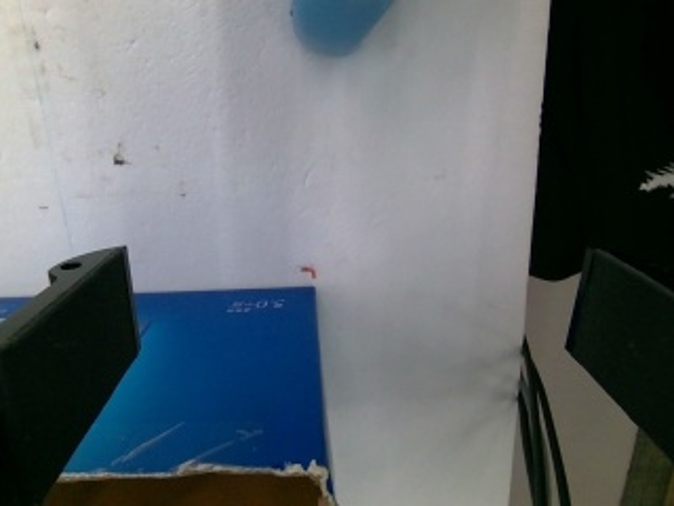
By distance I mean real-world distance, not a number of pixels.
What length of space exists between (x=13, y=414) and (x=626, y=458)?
143.0cm

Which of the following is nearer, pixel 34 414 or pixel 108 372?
pixel 34 414

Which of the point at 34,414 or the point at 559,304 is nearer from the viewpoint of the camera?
the point at 34,414

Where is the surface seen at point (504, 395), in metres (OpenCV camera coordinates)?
(0.120, 0.103, 0.336)

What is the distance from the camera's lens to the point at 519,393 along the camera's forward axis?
0.34 m

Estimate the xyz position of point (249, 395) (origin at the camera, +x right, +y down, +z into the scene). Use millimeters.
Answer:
(-36, 58, 183)

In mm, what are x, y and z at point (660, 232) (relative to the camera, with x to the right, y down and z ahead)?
(265, -16, 388)

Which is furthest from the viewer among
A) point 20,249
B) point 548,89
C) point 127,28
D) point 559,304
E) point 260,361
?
point 559,304

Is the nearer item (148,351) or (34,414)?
(34,414)

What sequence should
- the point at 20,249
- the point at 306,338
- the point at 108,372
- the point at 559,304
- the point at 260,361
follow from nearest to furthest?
the point at 108,372
the point at 260,361
the point at 306,338
the point at 20,249
the point at 559,304

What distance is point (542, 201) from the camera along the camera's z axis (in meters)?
0.37

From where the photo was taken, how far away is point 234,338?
0.757ft

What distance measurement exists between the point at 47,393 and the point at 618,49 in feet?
1.24

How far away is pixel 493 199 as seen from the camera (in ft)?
0.97

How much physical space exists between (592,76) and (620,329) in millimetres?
302

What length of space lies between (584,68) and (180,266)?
0.31m

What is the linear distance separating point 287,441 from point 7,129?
0.25 meters

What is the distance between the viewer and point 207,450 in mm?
151

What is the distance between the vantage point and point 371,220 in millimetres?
293

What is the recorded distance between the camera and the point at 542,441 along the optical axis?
1.053 feet

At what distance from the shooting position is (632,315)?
8.5 centimetres

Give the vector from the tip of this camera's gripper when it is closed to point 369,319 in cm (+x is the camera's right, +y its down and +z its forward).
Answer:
(1.8, 3.7, 19.8)

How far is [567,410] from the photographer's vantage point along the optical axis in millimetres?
1116

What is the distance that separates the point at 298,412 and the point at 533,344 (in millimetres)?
1003

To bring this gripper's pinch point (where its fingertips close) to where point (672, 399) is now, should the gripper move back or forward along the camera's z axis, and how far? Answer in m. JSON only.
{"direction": "back", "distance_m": 0.037}

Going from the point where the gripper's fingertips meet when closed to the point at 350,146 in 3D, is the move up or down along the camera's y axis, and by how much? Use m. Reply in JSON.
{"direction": "up", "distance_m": 0.072}

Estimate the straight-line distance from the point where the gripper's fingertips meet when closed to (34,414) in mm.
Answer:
71
